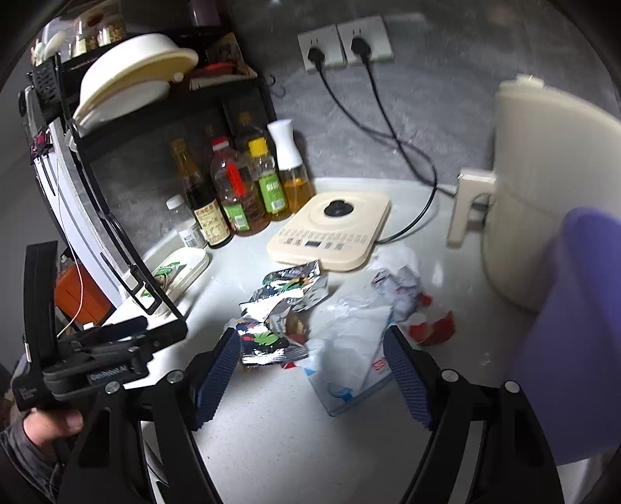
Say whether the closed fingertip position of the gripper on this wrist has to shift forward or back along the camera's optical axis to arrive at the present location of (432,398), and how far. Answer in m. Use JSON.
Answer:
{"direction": "back", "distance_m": 0.065}

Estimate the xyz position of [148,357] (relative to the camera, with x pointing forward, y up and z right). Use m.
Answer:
(0.128, -0.063, -0.112)

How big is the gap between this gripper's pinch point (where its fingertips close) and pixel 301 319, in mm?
173

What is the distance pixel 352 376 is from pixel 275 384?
0.296 feet

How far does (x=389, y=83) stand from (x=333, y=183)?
0.258m

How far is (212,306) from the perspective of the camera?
14.01 inches

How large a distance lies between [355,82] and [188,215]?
443mm

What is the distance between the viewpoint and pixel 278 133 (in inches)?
16.39

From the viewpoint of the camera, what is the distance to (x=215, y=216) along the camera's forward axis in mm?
459

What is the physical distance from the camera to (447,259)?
1.035 feet

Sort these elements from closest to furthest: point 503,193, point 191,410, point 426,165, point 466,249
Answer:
1. point 191,410
2. point 503,193
3. point 466,249
4. point 426,165

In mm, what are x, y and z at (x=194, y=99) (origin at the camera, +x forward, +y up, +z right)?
(298, 286, -198)

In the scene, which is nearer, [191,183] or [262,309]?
[262,309]

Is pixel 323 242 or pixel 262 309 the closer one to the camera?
pixel 262 309

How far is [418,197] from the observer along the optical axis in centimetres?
42.1

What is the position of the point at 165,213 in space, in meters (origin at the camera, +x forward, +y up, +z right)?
(0.475, 0.123, -0.337)

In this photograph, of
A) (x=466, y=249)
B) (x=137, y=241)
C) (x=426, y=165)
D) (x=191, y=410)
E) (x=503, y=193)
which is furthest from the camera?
(x=137, y=241)

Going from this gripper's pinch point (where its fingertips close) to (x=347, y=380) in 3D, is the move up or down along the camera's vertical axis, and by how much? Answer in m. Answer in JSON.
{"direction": "down", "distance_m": 0.067}

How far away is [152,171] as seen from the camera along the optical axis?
41.7cm

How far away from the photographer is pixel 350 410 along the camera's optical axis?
0.643 ft

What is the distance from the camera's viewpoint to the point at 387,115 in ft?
1.167

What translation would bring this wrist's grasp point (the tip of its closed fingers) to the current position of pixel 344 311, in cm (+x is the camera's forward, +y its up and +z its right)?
(11.9, -1.1, 3.5)

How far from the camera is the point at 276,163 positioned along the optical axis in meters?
0.475

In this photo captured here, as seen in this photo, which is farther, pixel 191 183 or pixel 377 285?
pixel 191 183

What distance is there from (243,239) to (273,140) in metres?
0.222

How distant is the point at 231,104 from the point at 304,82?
213 millimetres

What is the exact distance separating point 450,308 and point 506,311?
3.21 inches
